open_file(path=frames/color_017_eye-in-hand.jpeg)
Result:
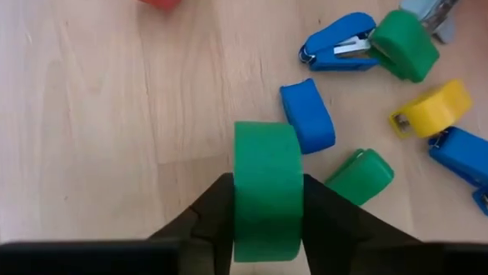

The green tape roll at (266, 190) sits 4 inches from the camera.
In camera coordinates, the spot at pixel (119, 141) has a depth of 6 inches.
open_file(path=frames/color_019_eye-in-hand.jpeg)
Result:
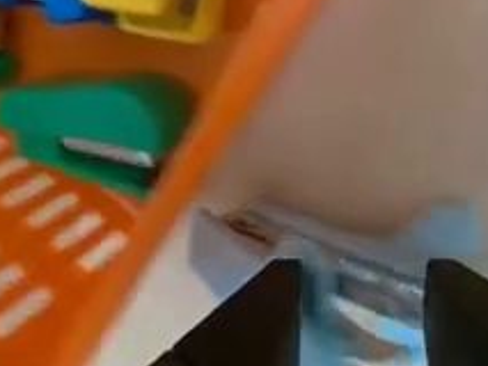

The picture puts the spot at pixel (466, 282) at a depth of 4 inches.
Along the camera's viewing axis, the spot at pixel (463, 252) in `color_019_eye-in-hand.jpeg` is 6 inches out.
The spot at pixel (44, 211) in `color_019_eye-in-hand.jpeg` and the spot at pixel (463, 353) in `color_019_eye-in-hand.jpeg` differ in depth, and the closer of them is the spot at pixel (463, 353) in `color_019_eye-in-hand.jpeg`.
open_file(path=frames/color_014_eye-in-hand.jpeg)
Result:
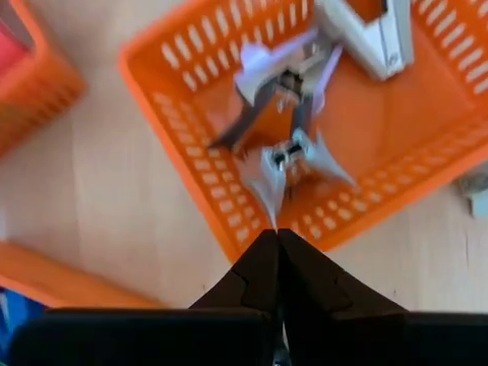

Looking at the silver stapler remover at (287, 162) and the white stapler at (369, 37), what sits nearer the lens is the silver stapler remover.
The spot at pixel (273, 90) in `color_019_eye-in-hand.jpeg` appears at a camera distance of 6 inches.
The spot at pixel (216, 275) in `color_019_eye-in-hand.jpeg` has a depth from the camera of 6 inches.
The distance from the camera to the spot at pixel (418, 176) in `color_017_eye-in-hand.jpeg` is 6 inches.
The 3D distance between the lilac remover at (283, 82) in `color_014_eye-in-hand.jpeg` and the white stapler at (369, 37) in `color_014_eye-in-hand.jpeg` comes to 2 inches.
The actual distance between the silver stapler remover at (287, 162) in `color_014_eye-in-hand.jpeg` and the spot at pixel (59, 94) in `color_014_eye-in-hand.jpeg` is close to 5 inches.
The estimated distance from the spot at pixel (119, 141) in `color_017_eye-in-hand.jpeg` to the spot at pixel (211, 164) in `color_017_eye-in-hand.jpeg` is 2 inches.
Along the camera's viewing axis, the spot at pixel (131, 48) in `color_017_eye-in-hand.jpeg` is 6 inches out.
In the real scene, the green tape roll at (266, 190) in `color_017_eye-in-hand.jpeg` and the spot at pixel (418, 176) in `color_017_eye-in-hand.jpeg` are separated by 4 inches, point to point.
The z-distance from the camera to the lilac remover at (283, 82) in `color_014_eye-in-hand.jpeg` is 6 inches.
